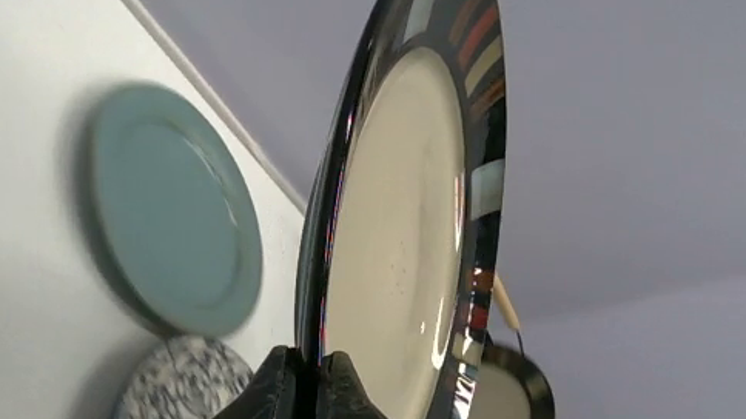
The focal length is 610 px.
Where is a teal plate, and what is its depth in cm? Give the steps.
Position in the image: (176, 217)
Edge pixels: (124, 87), (223, 333)
Size in pixels = sqrt((223 - 124)^2 + (333 - 87)^2) = 265 px
Real size ≈ 21.0 cm
Depth = focal length * real size / size in pixels = 610 * 21.0 / 265 = 48.3 cm
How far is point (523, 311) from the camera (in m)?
1.024
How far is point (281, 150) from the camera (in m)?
0.719
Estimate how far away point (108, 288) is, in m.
0.420
